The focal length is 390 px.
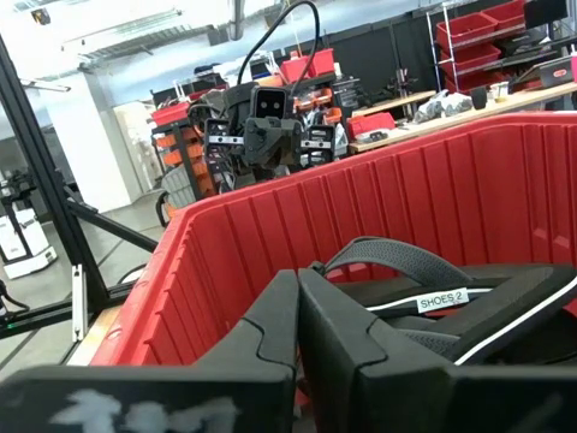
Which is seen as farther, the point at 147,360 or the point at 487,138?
the point at 487,138

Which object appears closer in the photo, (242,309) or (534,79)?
(242,309)

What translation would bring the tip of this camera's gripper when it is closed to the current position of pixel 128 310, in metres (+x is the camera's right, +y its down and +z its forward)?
(-0.098, 0.037, 0.116)

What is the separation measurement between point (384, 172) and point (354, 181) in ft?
0.132

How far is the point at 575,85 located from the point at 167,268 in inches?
125.66

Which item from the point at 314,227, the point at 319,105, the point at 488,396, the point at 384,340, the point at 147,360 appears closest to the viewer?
the point at 488,396

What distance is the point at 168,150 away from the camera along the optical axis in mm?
3171

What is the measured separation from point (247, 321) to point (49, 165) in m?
0.790

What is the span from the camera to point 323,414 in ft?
0.257

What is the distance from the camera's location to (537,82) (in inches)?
120.02

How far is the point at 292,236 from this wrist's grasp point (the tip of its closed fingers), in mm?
402

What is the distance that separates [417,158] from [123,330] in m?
0.424

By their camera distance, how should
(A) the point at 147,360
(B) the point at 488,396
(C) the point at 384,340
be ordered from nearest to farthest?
(B) the point at 488,396 → (C) the point at 384,340 → (A) the point at 147,360

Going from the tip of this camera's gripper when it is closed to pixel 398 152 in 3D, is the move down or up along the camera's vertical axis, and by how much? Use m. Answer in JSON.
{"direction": "up", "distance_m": 0.102}

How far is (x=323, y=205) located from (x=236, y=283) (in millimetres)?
154

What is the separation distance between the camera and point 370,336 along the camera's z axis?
67 mm

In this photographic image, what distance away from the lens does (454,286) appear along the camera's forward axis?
351 millimetres

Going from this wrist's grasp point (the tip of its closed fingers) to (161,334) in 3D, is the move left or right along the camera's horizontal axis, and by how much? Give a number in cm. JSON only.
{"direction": "left", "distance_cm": 7.5}

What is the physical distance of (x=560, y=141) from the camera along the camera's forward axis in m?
0.433

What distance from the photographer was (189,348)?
0.270 meters

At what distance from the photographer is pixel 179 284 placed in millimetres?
295

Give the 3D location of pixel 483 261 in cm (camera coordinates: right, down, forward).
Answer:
(26.9, 6.3, 55.8)

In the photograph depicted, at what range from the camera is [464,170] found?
52.5 centimetres

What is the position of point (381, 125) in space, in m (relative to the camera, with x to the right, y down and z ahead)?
(0.661, -0.650, 2.851)

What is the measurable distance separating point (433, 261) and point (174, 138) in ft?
9.635

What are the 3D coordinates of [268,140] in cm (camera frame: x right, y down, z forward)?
(-2.7, -10.0, 50.8)
